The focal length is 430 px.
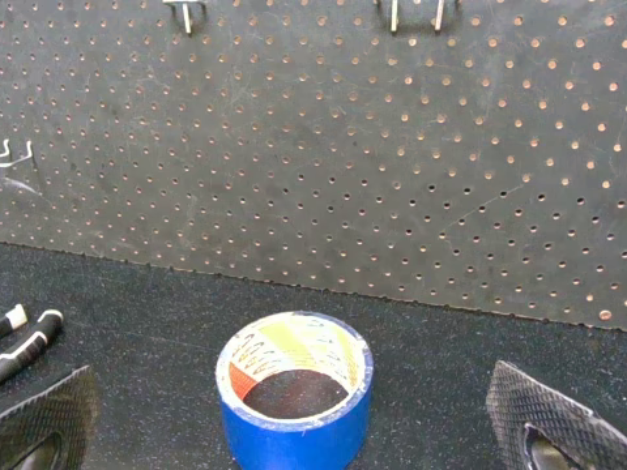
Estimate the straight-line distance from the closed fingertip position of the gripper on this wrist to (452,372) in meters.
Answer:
0.240

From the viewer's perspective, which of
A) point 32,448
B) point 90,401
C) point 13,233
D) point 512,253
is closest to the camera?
point 32,448

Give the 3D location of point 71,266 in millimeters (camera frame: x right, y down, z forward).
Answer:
(-244, 32, 418)

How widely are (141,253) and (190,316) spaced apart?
0.105m

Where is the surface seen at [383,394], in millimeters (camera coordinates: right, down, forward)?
(47, 108, 289)

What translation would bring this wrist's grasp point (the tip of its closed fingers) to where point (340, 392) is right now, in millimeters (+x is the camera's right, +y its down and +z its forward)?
(22, 74, 188)

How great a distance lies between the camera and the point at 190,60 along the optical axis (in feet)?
1.084

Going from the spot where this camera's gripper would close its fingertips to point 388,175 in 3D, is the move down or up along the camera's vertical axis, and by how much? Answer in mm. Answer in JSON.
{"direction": "up", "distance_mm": 77}

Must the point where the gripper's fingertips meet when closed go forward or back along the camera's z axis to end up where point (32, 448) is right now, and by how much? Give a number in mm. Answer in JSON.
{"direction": "back", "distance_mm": 28}

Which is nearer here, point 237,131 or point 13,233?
point 237,131

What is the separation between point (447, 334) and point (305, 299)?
0.121 metres

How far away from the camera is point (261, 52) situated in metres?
0.314

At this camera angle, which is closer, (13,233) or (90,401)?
(90,401)

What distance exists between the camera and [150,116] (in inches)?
14.09

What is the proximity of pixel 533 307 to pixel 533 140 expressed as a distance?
137 millimetres

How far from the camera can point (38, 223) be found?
0.433 metres

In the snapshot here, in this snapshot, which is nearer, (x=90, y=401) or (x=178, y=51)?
(x=90, y=401)

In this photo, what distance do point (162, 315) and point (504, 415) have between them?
315 millimetres

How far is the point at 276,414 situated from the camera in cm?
27.0

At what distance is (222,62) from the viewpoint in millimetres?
324

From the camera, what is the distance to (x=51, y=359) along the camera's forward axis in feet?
1.017

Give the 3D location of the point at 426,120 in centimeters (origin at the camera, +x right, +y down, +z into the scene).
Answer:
(8.0, -8.1, 30.8)

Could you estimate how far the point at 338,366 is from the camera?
0.284 metres

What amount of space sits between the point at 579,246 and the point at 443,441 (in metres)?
0.176

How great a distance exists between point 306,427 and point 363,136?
0.208 metres

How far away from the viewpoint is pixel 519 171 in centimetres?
30.8

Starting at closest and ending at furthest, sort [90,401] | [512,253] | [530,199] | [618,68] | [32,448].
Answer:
[32,448]
[90,401]
[618,68]
[530,199]
[512,253]
